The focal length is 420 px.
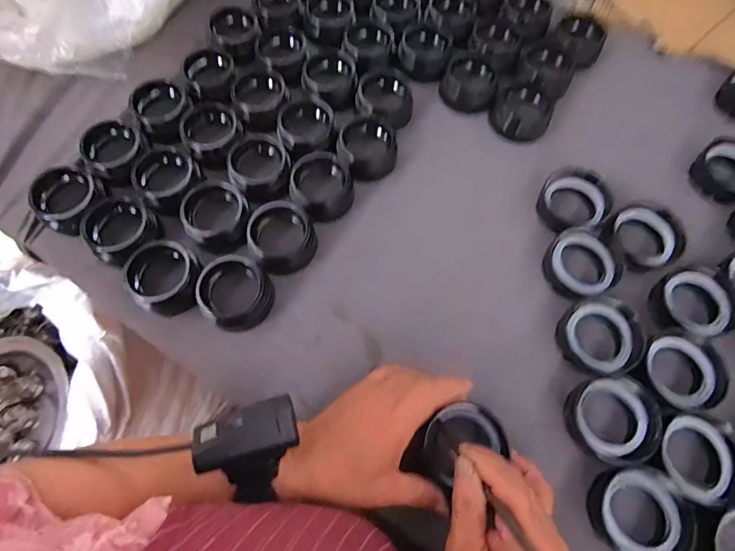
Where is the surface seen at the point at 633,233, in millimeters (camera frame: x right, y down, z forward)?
(278, -45, 440)

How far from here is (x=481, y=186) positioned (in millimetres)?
470

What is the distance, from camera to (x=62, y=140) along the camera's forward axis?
476 millimetres

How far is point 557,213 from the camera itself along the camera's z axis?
1.449 feet

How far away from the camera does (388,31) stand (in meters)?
0.490

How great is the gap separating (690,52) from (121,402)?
1005 millimetres

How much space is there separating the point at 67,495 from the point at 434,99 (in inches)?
19.91

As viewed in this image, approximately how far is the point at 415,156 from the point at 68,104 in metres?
0.410

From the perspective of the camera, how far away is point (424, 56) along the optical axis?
1.645ft

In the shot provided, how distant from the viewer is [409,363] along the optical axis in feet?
1.315

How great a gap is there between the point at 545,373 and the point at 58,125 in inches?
23.33

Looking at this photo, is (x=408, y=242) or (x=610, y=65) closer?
(x=408, y=242)

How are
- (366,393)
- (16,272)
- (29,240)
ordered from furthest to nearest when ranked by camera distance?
(16,272) → (29,240) → (366,393)

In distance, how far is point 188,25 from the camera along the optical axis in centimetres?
52.5

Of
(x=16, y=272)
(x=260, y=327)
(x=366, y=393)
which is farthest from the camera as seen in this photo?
(x=16, y=272)

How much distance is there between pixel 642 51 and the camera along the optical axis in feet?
1.742

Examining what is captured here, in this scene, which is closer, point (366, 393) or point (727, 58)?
point (366, 393)

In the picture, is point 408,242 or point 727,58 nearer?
point 408,242

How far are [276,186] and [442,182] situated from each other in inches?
7.15

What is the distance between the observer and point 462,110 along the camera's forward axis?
494 millimetres

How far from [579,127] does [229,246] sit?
0.423 meters

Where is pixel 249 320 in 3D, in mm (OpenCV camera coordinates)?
(-108, 41, 384)

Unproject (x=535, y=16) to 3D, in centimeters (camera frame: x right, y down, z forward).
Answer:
(21.1, -32.8, 52.1)
